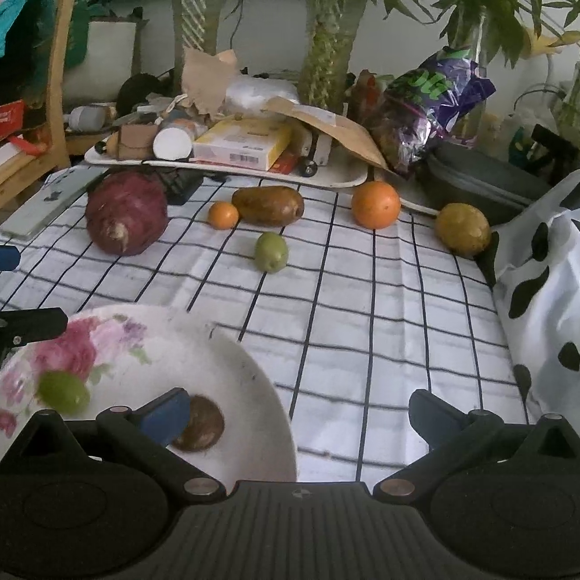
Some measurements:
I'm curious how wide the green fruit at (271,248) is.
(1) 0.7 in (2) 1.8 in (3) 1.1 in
(3) 1.1 in
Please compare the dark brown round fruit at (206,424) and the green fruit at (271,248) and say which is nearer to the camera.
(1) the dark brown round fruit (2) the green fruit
(1) the dark brown round fruit
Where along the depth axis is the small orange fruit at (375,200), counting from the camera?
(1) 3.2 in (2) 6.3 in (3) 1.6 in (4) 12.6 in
(4) 12.6 in
